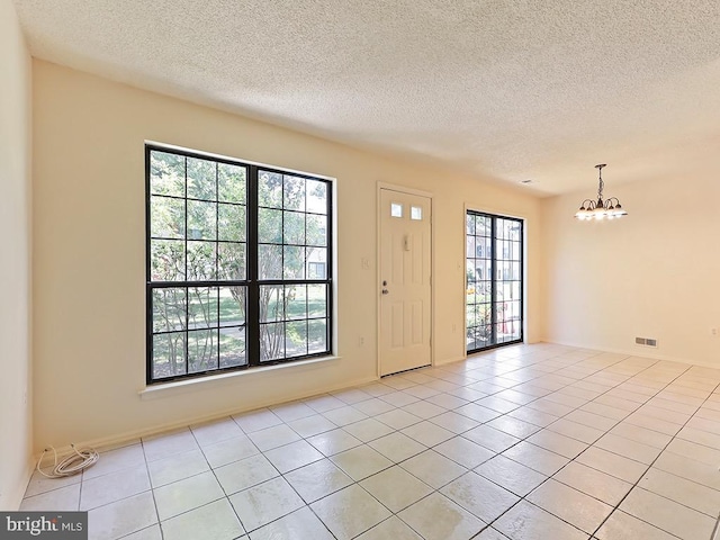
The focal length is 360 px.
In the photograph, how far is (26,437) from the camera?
210 cm

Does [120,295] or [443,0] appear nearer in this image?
[443,0]

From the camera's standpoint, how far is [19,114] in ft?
6.46

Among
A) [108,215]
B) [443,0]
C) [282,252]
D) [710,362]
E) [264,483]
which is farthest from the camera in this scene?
[710,362]

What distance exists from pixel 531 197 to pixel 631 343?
2693 mm

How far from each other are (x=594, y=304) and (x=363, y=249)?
4087mm

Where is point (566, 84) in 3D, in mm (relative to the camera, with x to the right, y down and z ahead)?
(1450, -1300, 2504)

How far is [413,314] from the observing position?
14.6 feet

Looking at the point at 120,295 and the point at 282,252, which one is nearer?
the point at 120,295

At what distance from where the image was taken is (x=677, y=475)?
2.15m

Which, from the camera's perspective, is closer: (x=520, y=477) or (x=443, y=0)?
(x=443, y=0)

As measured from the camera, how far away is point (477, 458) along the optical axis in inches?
92.0

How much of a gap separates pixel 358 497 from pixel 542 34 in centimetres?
274

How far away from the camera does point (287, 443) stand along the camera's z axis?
2.53 meters

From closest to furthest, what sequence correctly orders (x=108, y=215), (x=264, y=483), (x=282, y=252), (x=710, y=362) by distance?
1. (x=264, y=483)
2. (x=108, y=215)
3. (x=282, y=252)
4. (x=710, y=362)

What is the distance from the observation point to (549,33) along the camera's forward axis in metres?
1.96

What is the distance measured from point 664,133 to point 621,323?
3072mm

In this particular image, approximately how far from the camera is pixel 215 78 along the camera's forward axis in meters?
2.47

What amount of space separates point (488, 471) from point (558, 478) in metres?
0.39

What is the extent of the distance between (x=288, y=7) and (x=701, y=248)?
5.67m

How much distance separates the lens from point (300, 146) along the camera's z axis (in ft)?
11.3

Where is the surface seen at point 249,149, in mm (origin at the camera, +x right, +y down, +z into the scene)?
(-977, -1066, 3143)

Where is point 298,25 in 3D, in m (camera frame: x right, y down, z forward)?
(-0.33, -1.33, 1.94)
